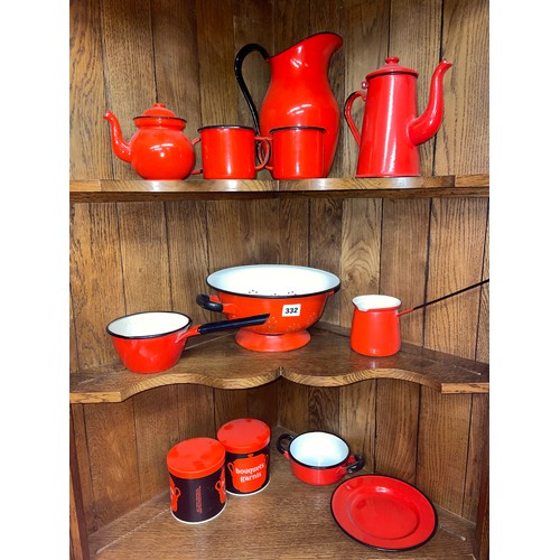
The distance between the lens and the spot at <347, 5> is one hundred twenty-six centimetres.
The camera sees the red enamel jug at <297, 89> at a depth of one hundred seventeen centimetres.
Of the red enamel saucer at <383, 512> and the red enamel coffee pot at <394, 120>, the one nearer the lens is the red enamel coffee pot.
